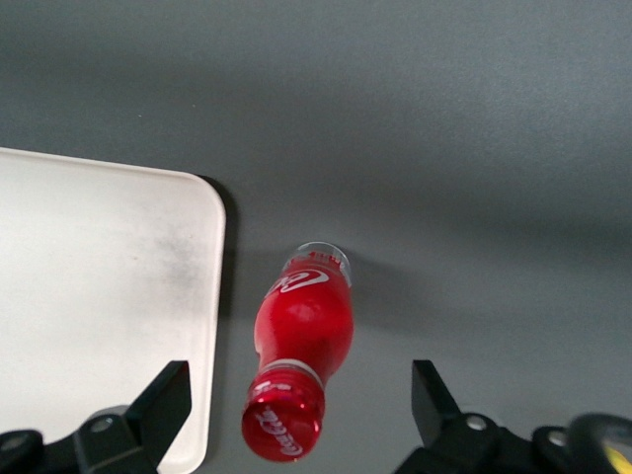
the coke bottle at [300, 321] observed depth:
7 in
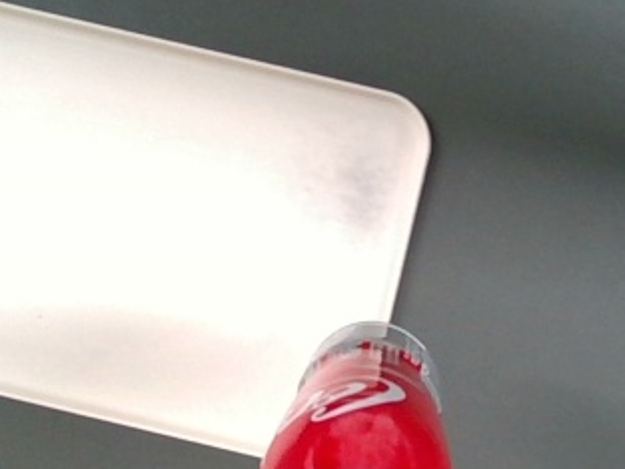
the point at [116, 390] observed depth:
22 in
